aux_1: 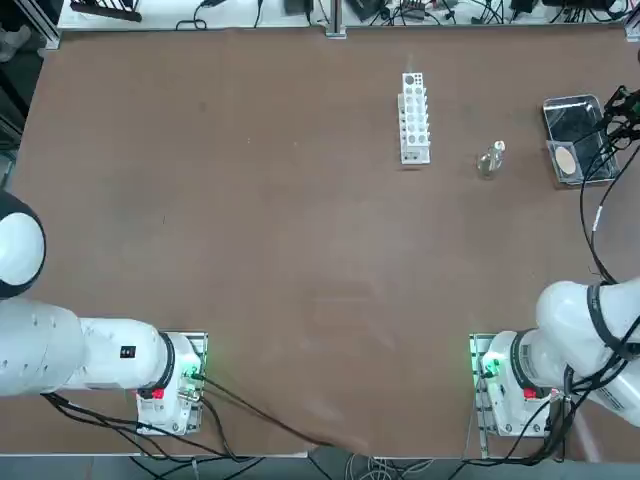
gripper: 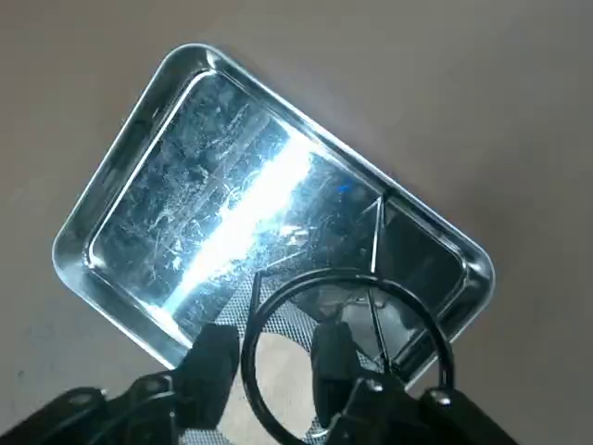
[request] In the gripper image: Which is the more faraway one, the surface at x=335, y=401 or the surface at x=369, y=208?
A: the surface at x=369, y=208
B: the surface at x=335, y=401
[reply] A: the surface at x=369, y=208
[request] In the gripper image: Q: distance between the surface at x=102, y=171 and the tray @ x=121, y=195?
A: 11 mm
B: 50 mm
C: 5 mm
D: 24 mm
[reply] D: 24 mm
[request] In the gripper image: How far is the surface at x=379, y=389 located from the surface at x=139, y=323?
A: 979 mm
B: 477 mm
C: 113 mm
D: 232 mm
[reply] D: 232 mm
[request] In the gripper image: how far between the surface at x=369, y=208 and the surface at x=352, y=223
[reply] 16 mm
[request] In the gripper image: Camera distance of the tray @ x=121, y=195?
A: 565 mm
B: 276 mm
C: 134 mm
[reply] B: 276 mm
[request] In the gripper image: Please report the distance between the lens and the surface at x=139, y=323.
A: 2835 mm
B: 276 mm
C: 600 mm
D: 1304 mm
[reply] B: 276 mm
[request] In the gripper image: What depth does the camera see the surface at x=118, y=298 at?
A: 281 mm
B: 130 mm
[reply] A: 281 mm
